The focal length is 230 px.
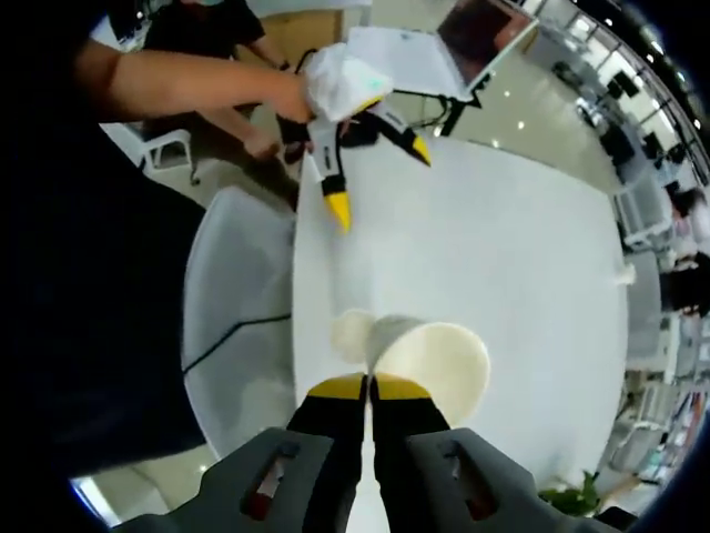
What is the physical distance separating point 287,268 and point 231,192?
7.28 inches

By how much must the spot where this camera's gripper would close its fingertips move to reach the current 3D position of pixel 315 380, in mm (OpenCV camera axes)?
(-99, 135, 243)

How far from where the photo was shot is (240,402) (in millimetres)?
284

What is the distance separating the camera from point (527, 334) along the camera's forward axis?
1.373 ft

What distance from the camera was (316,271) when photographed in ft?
1.33

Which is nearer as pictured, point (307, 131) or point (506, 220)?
point (307, 131)

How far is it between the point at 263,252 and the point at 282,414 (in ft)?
0.97

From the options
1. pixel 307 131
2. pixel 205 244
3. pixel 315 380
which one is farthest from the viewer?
pixel 315 380

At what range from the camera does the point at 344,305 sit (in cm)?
39.9

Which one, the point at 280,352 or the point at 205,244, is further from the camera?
the point at 280,352

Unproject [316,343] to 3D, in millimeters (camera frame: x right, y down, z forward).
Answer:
(-85, 125, 383)

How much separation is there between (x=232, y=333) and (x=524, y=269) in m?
0.58

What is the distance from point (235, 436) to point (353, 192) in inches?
18.81

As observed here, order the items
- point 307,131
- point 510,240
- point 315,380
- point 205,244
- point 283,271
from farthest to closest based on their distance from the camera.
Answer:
point 510,240
point 283,271
point 315,380
point 205,244
point 307,131

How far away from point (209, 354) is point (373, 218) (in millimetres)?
360

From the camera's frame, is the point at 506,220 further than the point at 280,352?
Yes

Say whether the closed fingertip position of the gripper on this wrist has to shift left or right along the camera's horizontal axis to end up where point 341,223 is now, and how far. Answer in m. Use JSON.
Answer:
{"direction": "left", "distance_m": 0.040}

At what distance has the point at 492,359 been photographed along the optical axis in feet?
1.32

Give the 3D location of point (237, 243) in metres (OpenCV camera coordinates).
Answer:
(-0.190, -0.040, 0.311)

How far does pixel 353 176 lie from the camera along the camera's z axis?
44.9 centimetres

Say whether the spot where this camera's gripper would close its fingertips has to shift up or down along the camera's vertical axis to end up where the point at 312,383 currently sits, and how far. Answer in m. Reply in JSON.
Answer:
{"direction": "down", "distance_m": 0.141}

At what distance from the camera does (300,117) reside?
0.21 m

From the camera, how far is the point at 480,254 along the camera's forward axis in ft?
1.45

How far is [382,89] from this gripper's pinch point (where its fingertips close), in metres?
0.23

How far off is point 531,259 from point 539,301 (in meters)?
0.10

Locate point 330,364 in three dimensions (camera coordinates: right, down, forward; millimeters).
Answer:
(-62, 161, 378)

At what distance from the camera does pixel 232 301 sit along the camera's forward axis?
1.005 ft
